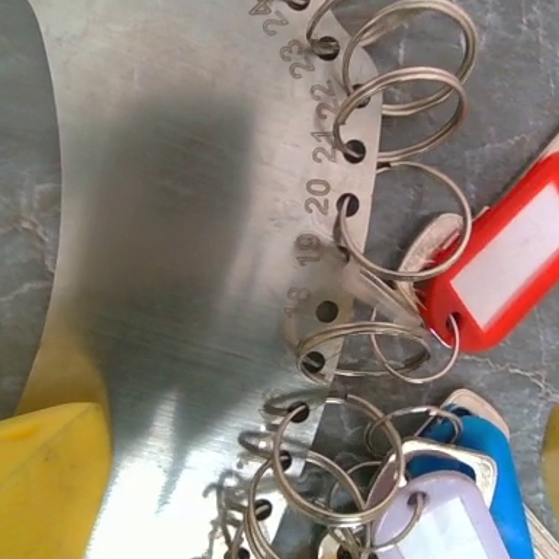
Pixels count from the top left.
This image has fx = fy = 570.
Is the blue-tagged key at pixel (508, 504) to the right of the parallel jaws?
yes

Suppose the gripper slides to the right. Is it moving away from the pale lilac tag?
no

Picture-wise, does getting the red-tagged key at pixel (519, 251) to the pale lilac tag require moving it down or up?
down

